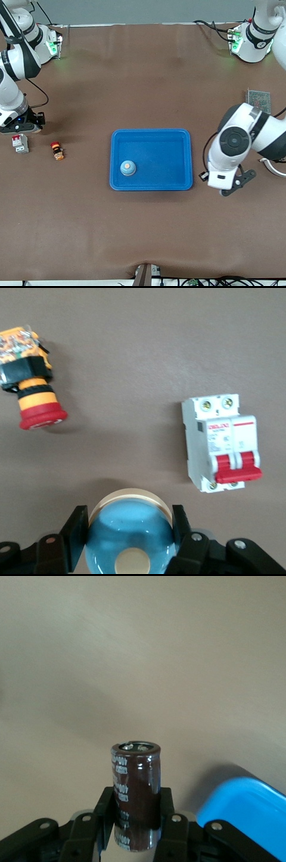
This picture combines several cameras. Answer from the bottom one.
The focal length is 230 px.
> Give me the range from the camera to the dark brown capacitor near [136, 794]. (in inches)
Looks like 5.3 inches.
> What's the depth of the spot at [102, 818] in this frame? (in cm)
Around 12.5 centimetres.
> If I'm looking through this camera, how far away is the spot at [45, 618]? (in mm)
Around 286 millimetres.
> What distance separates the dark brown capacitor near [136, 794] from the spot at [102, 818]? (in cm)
roughly 2.3 centimetres
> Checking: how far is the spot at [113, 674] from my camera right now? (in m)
0.279 metres.
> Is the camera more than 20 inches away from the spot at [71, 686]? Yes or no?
No.
